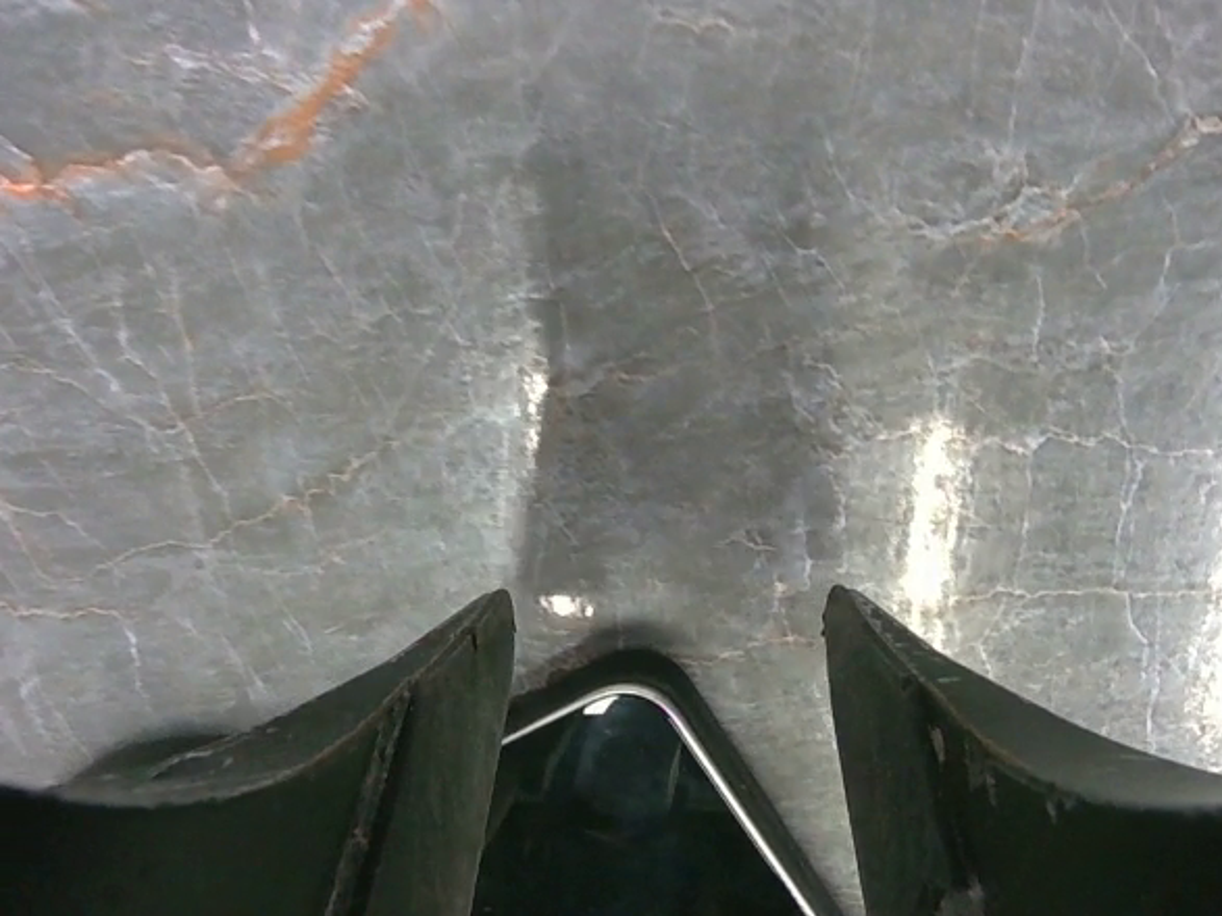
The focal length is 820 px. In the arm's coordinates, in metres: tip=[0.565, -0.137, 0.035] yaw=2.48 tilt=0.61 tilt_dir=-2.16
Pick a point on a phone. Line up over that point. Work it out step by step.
Phone: pixel (640, 875)
Where the gripper would land: (674, 571)
Offset right in the image ≈ -0.008 m
Offset up in the image ≈ -0.067 m
Image right, in the arm's axes = (cos(yaw), sin(yaw)) = (cos(2.48), sin(2.48)) = (-0.789, 0.614)
Image up, in the arm's axes = (-sin(yaw), cos(yaw)) = (-0.614, -0.789)
Move = offset right × image right + offset up × image up = -0.008 × (-0.789, 0.614) + (-0.067) × (-0.614, -0.789) = (0.047, 0.048) m
New position = tip + move = (0.565, -0.137) + (0.047, 0.048) = (0.612, -0.089) m
Distance to move = √(0.047² + 0.048²) = 0.067 m
Lined up before moving (within 0.02 m)? 0.067 ≥ 0.02, so no
